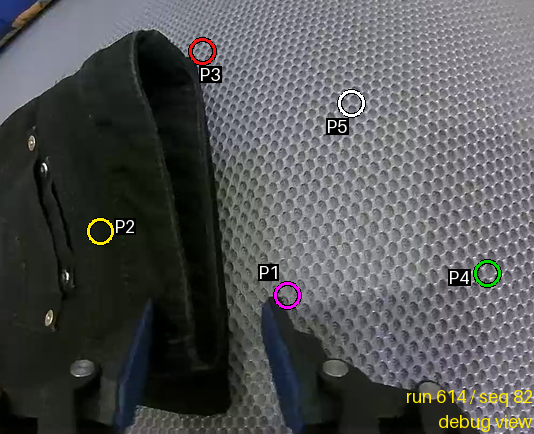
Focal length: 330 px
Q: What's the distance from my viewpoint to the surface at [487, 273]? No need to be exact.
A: 120 mm.
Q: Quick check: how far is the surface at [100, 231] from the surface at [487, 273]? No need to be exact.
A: 174 mm.
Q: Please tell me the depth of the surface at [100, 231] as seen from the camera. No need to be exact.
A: 136 mm.
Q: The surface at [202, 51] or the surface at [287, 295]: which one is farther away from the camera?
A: The surface at [202, 51].
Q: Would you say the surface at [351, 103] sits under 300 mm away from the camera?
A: Yep.
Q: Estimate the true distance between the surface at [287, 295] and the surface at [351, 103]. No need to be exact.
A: 99 mm.
